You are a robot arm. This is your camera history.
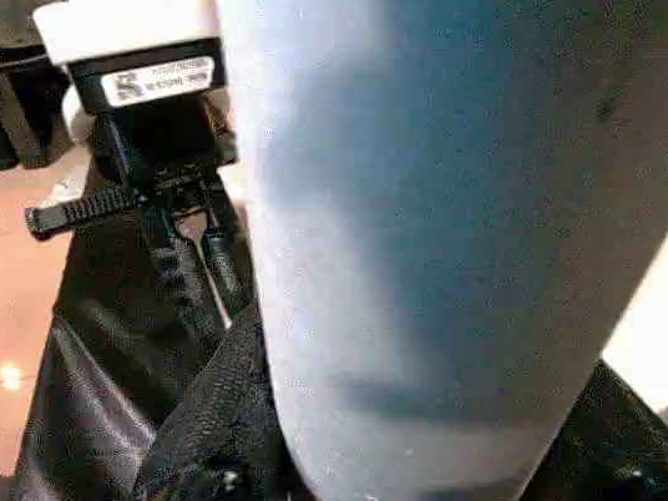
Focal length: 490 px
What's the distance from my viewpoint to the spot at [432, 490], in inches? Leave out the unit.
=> 2.7
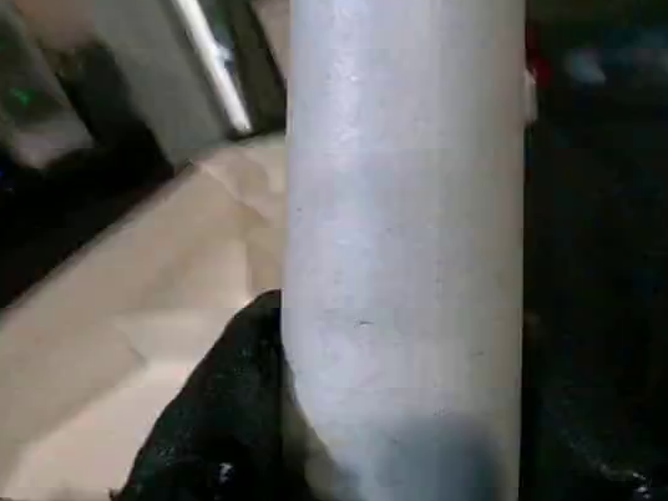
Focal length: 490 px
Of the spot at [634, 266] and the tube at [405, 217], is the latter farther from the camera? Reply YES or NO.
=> NO
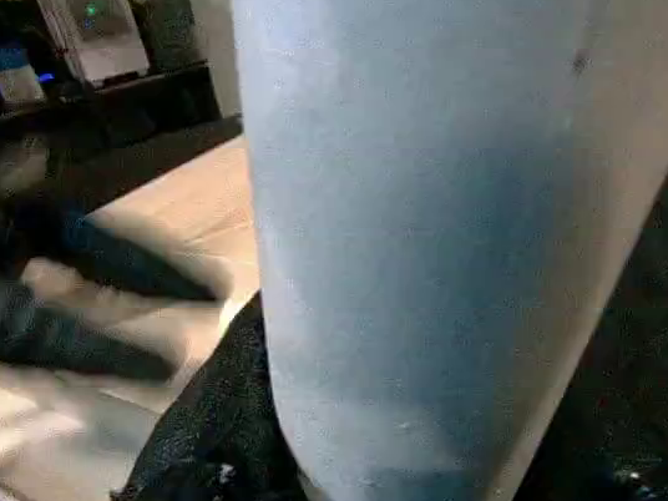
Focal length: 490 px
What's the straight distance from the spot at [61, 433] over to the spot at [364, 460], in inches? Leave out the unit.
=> 7.7
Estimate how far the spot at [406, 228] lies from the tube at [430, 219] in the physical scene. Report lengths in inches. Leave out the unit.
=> 0.1
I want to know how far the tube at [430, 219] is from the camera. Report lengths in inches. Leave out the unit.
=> 1.7
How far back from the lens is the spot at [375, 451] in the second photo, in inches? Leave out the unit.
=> 2.9
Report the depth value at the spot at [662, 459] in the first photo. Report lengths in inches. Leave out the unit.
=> 2.5
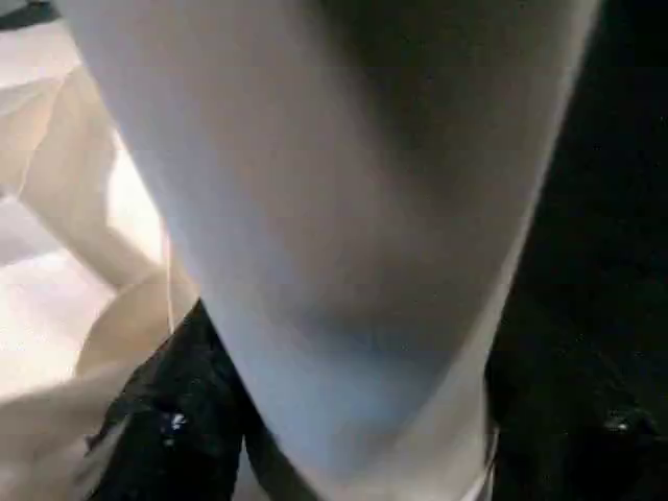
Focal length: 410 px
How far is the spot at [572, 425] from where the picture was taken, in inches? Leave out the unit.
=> 2.5
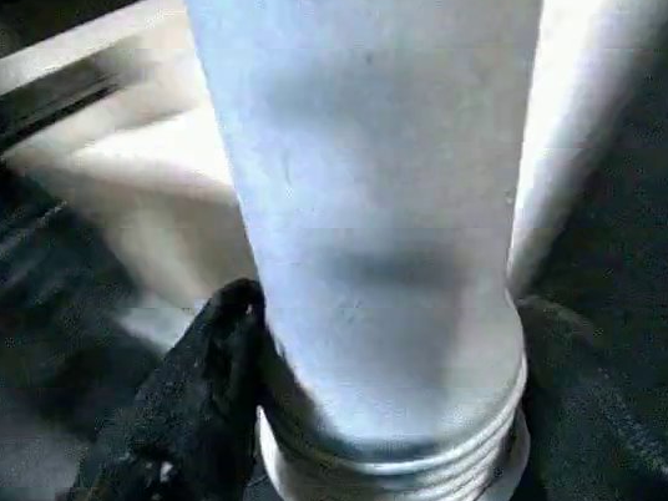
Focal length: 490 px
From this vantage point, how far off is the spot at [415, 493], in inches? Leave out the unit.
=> 3.3
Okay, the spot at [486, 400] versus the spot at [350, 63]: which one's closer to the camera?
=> spot at [350, 63]
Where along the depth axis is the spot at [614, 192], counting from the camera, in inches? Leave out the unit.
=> 6.6
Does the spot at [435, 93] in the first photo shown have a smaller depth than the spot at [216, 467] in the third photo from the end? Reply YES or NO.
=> YES
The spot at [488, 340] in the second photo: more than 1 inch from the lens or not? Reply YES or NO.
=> YES
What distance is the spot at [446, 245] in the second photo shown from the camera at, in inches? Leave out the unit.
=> 2.9
